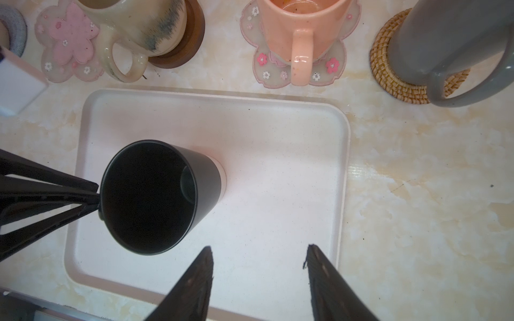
- Say how far the tool tip is from the brown wooden coaster at (182, 52). Use m. No need to be exact. Answer in JSON.
- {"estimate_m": 0.26}
- Which is the closer one to the gripper tips, the tray at (279, 144) or the woven rattan coaster at (409, 92)? Answer in JSON.
- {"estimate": "tray"}
